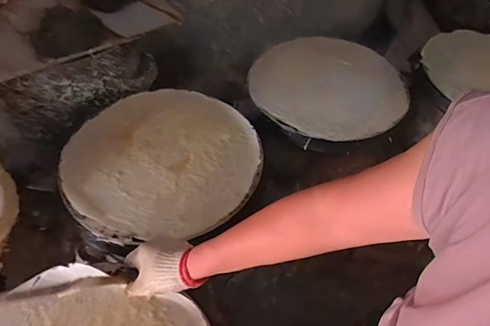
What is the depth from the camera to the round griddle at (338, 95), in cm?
92.4
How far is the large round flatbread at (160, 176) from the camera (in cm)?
75.1
